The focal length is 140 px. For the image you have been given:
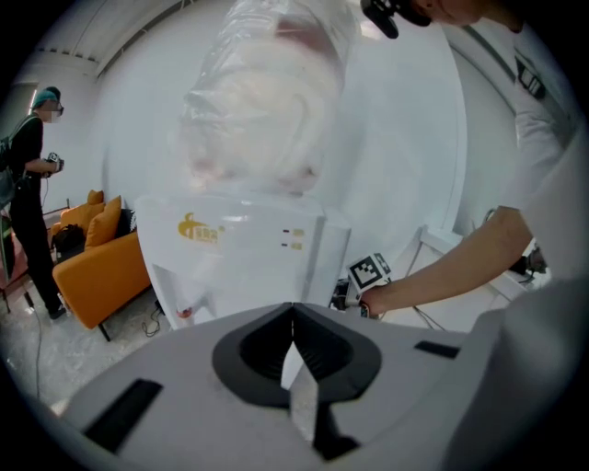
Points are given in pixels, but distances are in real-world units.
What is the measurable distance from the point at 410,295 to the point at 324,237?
253mm

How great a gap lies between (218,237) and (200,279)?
0.068 m

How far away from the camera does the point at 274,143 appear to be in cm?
19.0

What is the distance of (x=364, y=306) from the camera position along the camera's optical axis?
10.27 inches

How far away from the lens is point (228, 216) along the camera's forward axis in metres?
0.120

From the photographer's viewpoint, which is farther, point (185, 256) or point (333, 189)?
point (333, 189)

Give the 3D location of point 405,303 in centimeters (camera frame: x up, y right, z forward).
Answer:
(-13.8, 22.2, 22.0)

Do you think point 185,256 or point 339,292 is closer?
point 185,256

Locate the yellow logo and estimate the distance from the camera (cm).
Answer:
(201,233), 12.7 cm

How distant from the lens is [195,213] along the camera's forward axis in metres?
0.122

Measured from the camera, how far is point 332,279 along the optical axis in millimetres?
133

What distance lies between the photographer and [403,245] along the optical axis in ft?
1.836

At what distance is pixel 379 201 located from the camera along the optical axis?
0.521 m

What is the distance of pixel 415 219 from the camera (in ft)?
1.711

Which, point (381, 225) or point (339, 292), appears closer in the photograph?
point (339, 292)

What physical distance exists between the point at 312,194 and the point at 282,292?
18.50 inches

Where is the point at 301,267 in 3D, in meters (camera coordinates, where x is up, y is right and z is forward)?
(-0.030, 0.006, 0.129)

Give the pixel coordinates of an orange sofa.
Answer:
[92,270]

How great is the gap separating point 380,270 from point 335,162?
43.5cm
